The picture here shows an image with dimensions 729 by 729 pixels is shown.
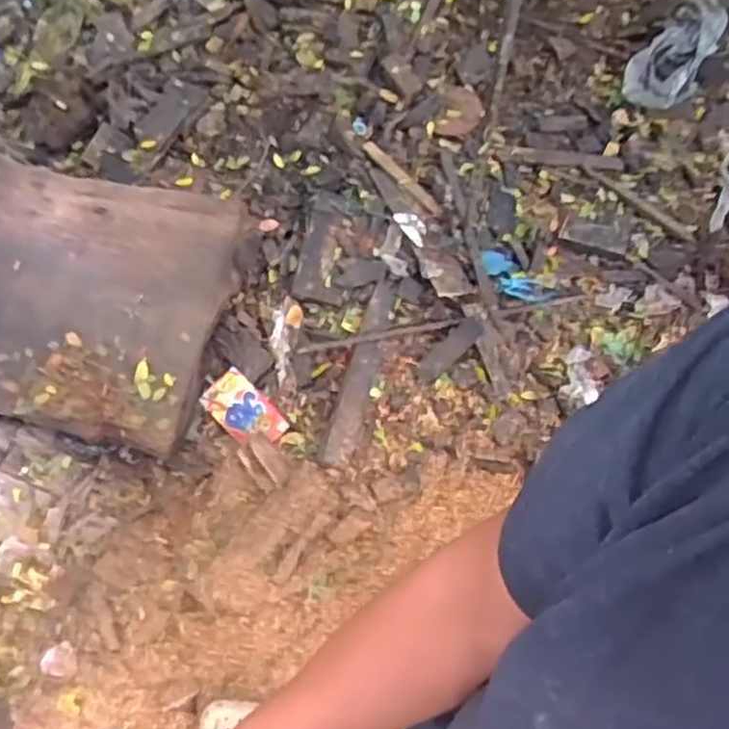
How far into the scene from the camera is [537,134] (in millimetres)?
1558

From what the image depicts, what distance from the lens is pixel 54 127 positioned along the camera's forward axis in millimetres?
1510

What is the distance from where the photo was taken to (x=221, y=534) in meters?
1.320

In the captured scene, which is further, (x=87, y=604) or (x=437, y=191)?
(x=437, y=191)

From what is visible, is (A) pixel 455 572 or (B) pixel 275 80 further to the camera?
(B) pixel 275 80

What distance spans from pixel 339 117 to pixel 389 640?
1.270 m

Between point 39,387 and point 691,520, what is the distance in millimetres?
1256

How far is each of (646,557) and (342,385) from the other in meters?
1.142

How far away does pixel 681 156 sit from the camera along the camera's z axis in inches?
60.65

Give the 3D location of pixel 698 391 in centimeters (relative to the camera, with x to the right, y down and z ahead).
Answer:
(12.9, 1.0, 28.0)

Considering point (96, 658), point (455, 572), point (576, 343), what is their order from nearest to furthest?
point (455, 572)
point (96, 658)
point (576, 343)

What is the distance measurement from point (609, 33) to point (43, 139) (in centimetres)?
124.7

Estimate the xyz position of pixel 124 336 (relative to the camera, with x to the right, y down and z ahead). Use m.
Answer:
(-0.435, -0.051, 1.300)

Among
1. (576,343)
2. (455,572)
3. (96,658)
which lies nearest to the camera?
(455,572)

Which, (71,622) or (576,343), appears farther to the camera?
(576,343)

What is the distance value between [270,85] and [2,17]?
658 millimetres

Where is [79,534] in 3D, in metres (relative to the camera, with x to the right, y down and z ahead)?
(-0.527, 0.315, 1.322)

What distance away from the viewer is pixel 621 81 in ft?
5.154

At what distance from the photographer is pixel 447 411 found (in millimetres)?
1393

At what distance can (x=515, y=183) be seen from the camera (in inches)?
60.26

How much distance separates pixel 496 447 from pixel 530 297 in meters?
0.317

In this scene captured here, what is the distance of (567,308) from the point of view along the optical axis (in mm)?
1453

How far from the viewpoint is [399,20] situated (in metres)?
1.601
